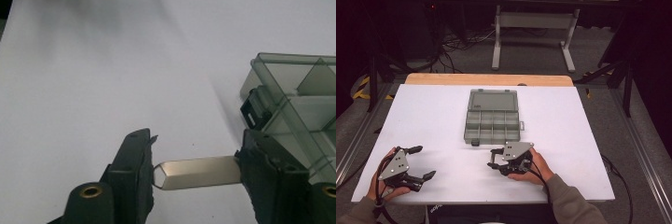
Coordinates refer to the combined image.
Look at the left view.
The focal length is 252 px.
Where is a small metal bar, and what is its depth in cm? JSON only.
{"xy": [196, 171], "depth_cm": 9.0}
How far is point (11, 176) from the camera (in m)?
0.144
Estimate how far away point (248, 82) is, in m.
0.207
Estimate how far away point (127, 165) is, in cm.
7.3
